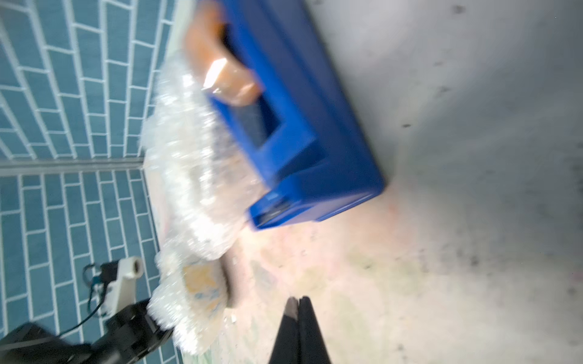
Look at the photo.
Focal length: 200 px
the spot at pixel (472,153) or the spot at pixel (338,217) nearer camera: the spot at pixel (472,153)
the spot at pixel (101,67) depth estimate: 429 mm
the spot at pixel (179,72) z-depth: 165 mm
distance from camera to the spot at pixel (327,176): 99 mm
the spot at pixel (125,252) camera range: 677 mm
